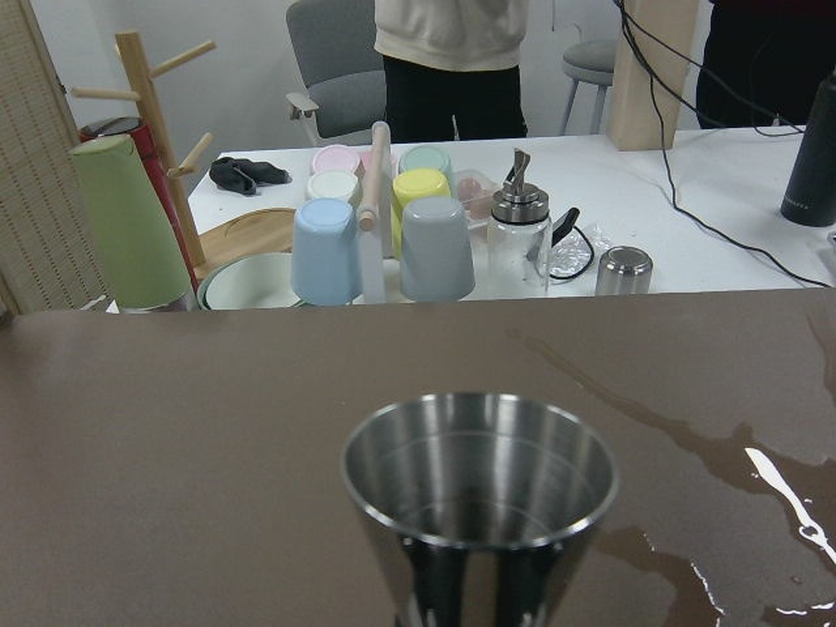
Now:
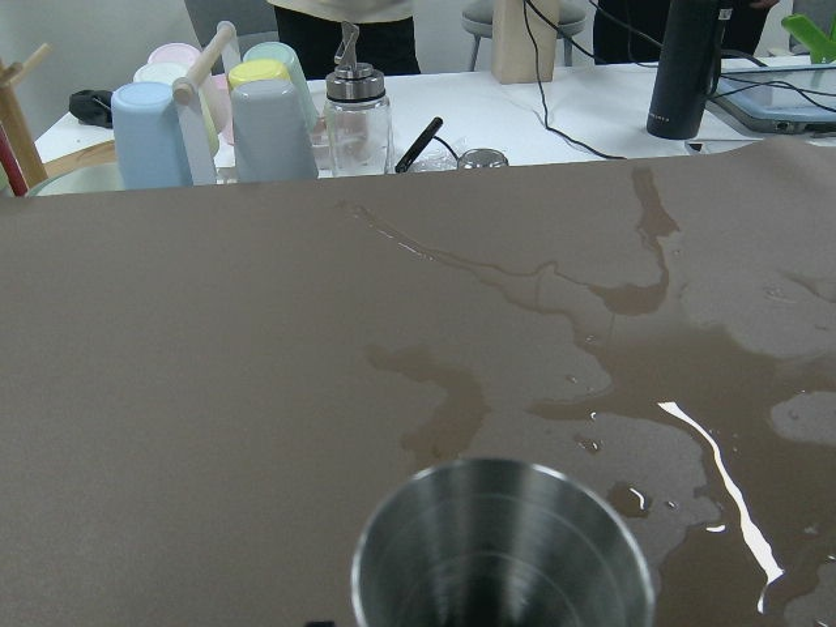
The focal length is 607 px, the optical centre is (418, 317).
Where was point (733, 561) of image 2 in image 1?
out of view
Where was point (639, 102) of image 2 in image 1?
[765, 176]
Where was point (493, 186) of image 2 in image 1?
[661, 317]
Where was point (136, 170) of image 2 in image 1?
[314, 284]
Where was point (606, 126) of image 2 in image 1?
[737, 206]
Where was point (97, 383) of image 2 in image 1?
[335, 546]
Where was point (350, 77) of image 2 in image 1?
[517, 201]
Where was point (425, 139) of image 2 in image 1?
[562, 231]
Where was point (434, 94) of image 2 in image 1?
[555, 164]
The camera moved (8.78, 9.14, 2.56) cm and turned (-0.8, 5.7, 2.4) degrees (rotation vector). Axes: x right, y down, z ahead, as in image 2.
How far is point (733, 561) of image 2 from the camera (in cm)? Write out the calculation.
Match in image 1: out of view, so can't triangulate
Depth by eye ≈ 22.2 cm
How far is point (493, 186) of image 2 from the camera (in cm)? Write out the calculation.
Match in image 1: (661, 317)
Lens distortion: small
With the camera's turn undone = (661, 317) rotated by (0.8, -5.7, -2.4) degrees = (593, 300)
Disparity in y = 300 - 186 = 114 px
Pixels from centre = 300 - 317 = -17 px
Depth = (focal length * move down - pixels from centre * move ahead) / disparity = (607 * 9.14 - (-17) * 2.56) / 114 = (5547.98 - (-43.52)) / 114 = 5591.5 / 114 = 49.0 cm
